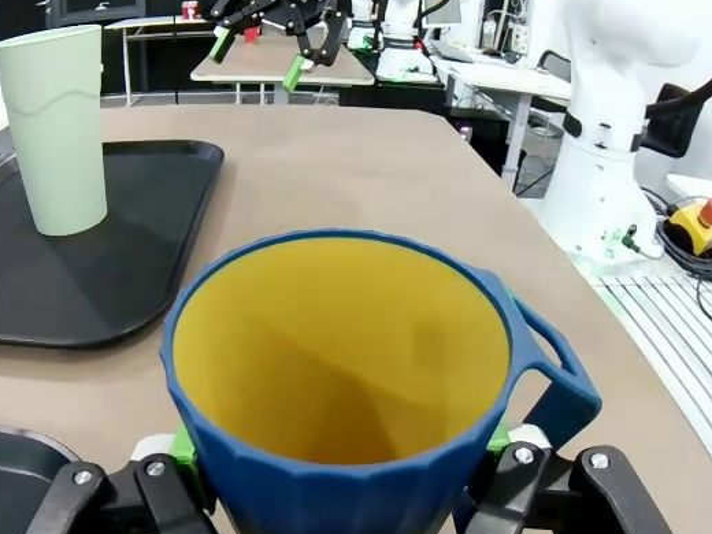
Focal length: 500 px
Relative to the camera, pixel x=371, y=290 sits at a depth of 13 centimeters.
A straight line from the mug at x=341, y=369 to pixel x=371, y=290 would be 3 centimeters long.
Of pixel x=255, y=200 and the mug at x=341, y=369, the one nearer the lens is the mug at x=341, y=369.
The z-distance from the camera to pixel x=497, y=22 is 356 centimeters.
